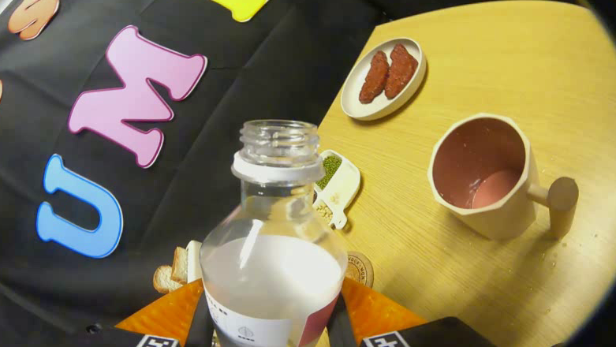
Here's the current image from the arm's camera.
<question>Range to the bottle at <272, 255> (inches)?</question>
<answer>around 3.3 inches</answer>
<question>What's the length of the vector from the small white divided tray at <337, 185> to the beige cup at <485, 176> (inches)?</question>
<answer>around 10.2 inches</answer>
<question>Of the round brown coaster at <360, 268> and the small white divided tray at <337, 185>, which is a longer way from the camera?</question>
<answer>the small white divided tray</answer>
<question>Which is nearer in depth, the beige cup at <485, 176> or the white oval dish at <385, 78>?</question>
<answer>the beige cup</answer>
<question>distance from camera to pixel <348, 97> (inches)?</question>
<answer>around 21.1 inches</answer>
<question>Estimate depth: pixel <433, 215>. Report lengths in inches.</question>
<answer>around 11.1 inches</answer>
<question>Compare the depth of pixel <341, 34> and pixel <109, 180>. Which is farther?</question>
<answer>pixel <341, 34></answer>
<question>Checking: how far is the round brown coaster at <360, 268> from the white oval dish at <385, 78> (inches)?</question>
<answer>around 16.1 inches</answer>
